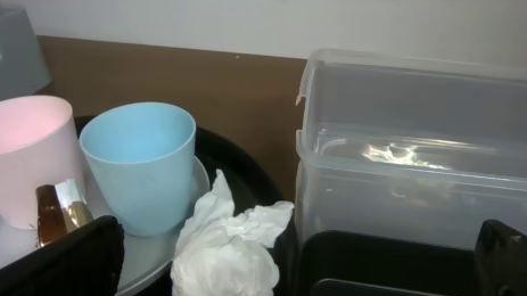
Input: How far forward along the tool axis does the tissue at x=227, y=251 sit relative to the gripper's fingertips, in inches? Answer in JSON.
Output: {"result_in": 3.9}
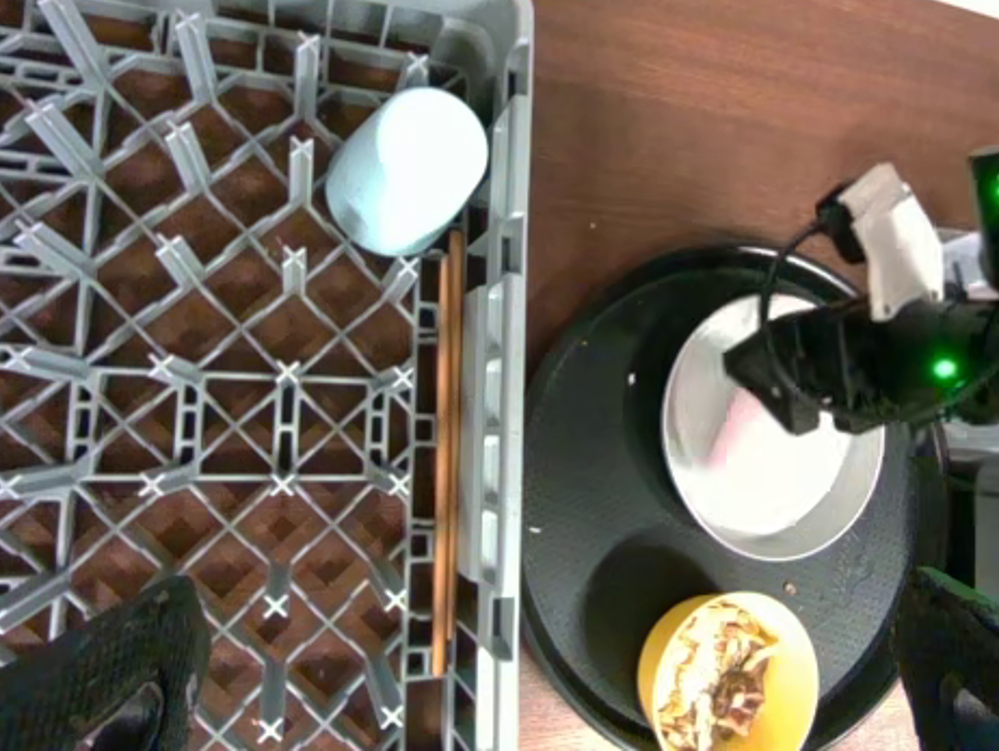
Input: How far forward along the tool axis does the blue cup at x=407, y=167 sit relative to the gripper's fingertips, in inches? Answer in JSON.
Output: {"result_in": 10.7}
